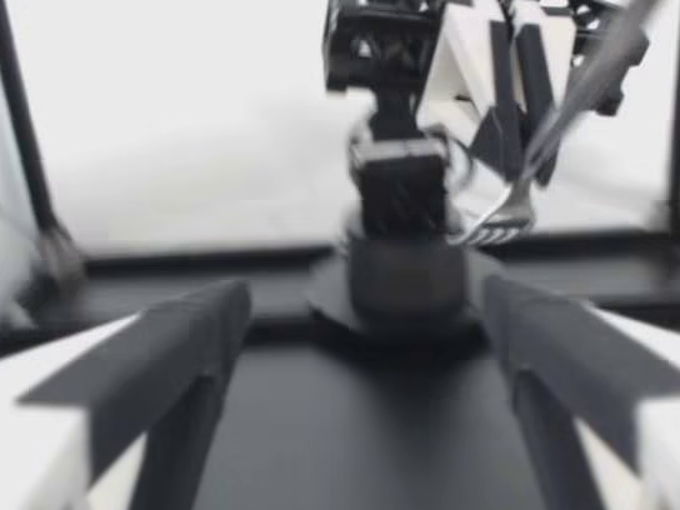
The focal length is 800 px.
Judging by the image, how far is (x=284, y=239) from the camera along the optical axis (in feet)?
3.630

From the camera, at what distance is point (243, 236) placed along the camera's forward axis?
1090mm

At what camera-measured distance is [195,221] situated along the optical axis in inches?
41.83

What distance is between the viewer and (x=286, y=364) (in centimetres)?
73.9

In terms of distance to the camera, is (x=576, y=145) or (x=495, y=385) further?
(x=576, y=145)

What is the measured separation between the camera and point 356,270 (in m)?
0.758

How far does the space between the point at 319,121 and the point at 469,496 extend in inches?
24.74

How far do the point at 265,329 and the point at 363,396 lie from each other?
152 millimetres

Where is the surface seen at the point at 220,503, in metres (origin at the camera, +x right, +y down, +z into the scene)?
(-0.086, 0.179, 0.579)

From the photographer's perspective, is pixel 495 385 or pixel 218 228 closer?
pixel 495 385

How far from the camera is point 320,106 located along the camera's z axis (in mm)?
1057

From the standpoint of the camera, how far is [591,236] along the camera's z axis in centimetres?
91.3

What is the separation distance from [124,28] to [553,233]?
558 millimetres

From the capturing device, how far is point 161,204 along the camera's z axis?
40.99 inches

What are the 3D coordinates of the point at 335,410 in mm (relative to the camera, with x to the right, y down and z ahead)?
(-4, 130, 664)

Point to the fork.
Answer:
(573, 98)

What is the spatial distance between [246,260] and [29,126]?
286 millimetres
